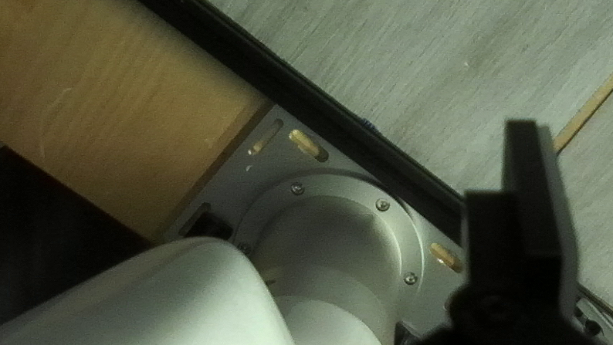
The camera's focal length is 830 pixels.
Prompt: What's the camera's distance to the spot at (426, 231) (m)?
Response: 0.555

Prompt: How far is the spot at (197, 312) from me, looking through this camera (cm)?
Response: 26.9

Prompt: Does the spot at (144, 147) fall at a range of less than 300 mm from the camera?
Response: Nope.

